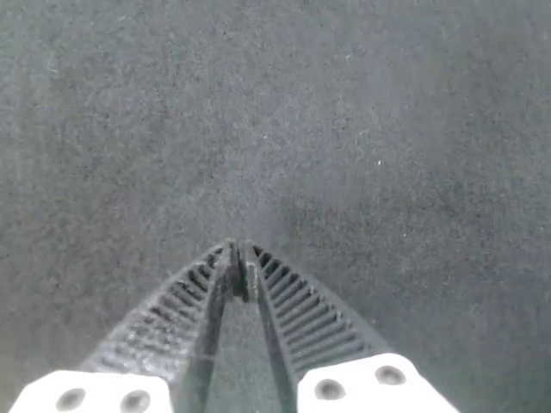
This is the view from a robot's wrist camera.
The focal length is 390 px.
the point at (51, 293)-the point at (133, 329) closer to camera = the point at (133, 329)
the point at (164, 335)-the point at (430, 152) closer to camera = the point at (164, 335)
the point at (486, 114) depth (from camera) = 16.1 cm
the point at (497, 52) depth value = 16.4 cm
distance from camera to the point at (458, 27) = 16.5 cm
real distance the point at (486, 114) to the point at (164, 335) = 14.9 cm
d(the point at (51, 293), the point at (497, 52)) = 20.5 cm
